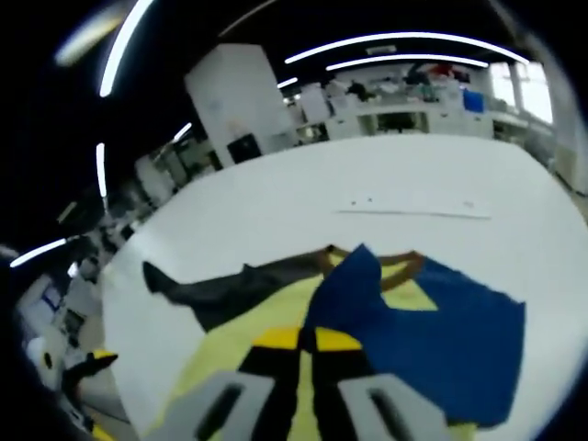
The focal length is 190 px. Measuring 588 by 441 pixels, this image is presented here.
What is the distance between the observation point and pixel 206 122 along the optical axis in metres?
2.307

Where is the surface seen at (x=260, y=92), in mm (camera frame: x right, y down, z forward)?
(-624, -2188, 2254)

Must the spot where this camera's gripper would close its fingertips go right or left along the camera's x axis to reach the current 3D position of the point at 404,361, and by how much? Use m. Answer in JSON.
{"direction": "right", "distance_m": 0.078}

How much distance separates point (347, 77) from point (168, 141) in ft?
18.311

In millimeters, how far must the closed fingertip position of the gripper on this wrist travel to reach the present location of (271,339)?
46

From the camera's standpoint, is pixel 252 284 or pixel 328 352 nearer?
pixel 328 352

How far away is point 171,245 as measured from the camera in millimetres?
548

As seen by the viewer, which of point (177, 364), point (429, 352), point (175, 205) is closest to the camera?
point (429, 352)

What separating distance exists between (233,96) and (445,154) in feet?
8.927

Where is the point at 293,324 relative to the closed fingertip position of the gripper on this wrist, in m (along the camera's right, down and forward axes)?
(-0.021, 0.047, 0.083)

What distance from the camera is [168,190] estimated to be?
14.097 ft

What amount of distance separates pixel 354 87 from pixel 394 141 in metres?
5.525

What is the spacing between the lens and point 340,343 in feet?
0.288

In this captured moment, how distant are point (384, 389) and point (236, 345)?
0.206 meters

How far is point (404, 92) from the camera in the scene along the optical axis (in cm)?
345.0

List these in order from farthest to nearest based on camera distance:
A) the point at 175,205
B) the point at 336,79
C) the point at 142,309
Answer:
the point at 336,79 → the point at 175,205 → the point at 142,309

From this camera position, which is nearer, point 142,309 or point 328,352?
point 328,352

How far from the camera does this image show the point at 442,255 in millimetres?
211

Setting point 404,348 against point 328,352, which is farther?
point 404,348

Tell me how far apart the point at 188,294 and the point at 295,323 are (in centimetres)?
21.9

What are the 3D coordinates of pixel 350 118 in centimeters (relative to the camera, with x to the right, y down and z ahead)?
(53.8, -131.5, 180.1)

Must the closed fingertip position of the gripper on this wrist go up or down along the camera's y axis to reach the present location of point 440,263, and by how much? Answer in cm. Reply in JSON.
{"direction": "up", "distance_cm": 2.3}

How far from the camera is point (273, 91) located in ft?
7.950

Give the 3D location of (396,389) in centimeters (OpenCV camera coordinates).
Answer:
(3.5, 5.6, 4.9)

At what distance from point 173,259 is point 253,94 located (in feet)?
9.061

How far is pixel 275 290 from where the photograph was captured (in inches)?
10.23

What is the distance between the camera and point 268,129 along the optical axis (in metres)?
2.461
